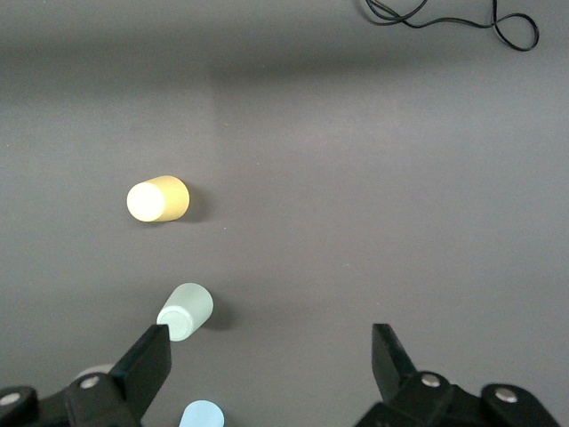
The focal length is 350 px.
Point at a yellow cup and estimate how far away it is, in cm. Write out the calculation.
Pixel: (158, 199)
Opposite edges: (157, 177), (159, 221)
Span in the image = √((159 − 157)² + (221 − 177)²) = 44 px
Actual span ≈ 6.8 cm
Distance from the camera = focal length × actual span / span in the image = 350 × 6.8 / 44 = 54.1 cm
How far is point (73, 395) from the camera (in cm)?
10.1
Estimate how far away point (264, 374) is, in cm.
61.2
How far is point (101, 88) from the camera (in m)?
0.560
